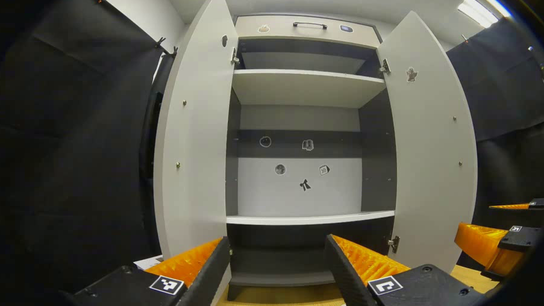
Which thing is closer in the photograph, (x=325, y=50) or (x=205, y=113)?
(x=205, y=113)

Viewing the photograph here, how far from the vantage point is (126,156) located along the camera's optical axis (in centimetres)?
73.1

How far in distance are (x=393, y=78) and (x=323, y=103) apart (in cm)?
29.9

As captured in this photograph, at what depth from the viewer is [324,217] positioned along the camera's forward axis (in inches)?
16.33

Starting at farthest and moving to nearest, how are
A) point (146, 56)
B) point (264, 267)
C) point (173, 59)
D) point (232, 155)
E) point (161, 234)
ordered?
point (173, 59) > point (146, 56) > point (232, 155) > point (264, 267) > point (161, 234)

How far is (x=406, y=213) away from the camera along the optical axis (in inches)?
14.83

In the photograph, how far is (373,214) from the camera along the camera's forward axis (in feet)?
1.34

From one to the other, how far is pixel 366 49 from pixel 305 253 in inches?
32.88

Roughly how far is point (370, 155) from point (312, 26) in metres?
0.55

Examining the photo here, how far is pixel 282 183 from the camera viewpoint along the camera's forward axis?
69.7cm

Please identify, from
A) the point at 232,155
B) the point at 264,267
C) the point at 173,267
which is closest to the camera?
the point at 173,267

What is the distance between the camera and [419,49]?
11.44 inches

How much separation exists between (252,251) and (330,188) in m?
0.39

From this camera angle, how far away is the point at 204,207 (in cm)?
33.3

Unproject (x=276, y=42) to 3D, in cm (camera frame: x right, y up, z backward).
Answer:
(0.8, 41.9, -54.5)

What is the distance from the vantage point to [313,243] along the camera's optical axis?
64.2cm

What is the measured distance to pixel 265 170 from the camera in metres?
0.70

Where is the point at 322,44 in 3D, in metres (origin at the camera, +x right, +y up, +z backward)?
(0.162, 0.414, -0.537)

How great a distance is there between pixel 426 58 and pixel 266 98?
54.2 centimetres

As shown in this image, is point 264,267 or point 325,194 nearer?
point 264,267

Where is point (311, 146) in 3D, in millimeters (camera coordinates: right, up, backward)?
(148, 27, -706)

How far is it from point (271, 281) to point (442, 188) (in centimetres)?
48.0

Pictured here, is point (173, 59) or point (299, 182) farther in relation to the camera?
point (173, 59)
